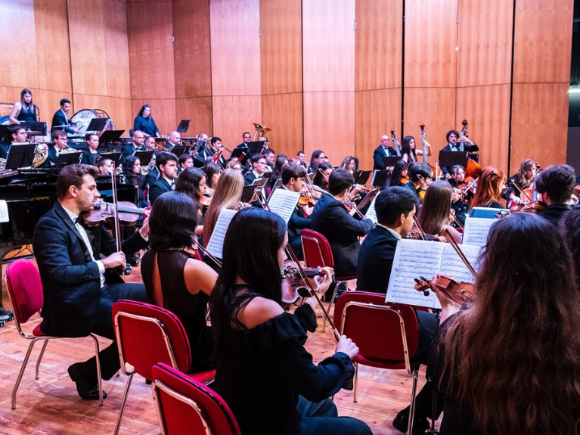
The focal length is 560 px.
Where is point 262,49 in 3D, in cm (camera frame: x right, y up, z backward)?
(-59, 368, -1220)

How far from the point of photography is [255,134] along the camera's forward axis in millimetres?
12363

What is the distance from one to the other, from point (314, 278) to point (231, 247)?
0.71m

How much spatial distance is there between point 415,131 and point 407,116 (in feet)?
1.14

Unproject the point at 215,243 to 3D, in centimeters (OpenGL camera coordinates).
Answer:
(-47, -17, -352)

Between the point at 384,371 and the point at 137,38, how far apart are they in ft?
38.1

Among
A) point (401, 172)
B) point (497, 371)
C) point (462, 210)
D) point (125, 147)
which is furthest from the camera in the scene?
point (125, 147)

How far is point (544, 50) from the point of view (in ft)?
33.8

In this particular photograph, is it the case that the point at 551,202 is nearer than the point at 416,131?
Yes

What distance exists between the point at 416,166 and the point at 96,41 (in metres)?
9.20

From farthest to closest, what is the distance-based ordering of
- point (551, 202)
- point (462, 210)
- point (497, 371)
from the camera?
1. point (462, 210)
2. point (551, 202)
3. point (497, 371)

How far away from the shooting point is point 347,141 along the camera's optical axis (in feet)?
38.8

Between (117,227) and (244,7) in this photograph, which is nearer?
(117,227)

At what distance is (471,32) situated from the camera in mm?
10752

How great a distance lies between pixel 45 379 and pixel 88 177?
1.30 m

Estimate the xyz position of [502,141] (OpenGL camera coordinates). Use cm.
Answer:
(413, 147, -1075)

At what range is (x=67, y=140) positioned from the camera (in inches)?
378

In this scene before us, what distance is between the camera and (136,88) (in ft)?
43.3

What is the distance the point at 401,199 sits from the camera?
3.13m

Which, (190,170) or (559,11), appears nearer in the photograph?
(190,170)

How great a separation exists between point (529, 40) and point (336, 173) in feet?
25.1

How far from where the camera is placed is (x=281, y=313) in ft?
5.43

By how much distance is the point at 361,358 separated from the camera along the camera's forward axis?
2650mm
